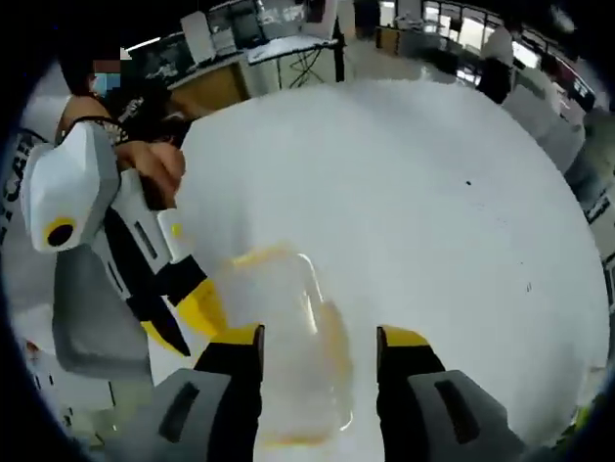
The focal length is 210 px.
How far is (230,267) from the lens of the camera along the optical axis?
10.39 inches

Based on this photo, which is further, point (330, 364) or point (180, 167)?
point (330, 364)

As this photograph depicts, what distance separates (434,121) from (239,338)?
21.78 inches

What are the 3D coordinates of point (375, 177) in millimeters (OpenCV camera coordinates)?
(108, -85, 308)

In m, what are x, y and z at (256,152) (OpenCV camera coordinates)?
(-0.101, -0.155, 0.379)

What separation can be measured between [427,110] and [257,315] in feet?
1.963

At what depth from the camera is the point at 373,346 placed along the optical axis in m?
0.194

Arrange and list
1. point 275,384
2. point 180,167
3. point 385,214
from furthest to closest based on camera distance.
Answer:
point 385,214
point 275,384
point 180,167

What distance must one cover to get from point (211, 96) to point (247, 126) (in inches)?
66.80

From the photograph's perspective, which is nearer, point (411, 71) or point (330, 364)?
point (330, 364)

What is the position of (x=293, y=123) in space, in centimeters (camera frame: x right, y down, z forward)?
(-3.2, -23.8, 41.6)

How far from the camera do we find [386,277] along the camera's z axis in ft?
0.756

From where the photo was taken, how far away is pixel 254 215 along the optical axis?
0.300 meters

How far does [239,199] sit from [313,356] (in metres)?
0.255

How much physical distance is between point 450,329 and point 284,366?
0.662 ft

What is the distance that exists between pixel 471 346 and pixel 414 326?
9.4cm

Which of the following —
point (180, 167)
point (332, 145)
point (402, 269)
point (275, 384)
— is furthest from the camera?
point (332, 145)

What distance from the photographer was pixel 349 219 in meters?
0.276

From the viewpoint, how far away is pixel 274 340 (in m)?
0.212

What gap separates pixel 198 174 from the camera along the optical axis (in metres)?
0.377

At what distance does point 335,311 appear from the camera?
0.220 meters

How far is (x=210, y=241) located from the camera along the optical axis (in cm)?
29.0

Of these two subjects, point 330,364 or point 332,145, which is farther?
point 332,145
